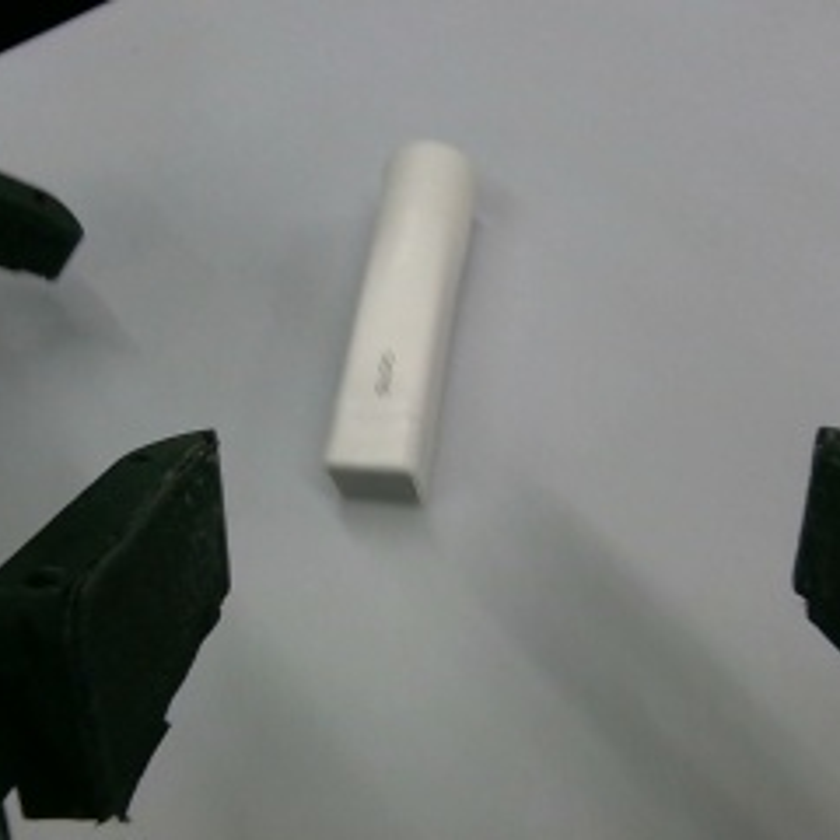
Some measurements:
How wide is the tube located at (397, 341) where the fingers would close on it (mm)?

Best guess: 22 millimeters.

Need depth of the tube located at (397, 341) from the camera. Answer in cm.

Roughly 16.5 centimeters.

